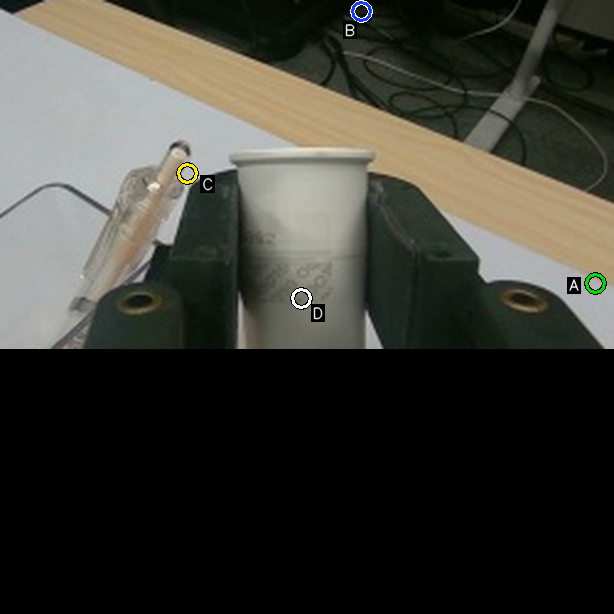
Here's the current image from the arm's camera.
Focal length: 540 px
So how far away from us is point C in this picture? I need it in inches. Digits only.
12.4
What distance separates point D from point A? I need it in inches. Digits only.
9.9
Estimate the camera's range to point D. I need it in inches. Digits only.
3.4
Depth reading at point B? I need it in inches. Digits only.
75.0
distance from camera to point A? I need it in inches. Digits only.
11.3
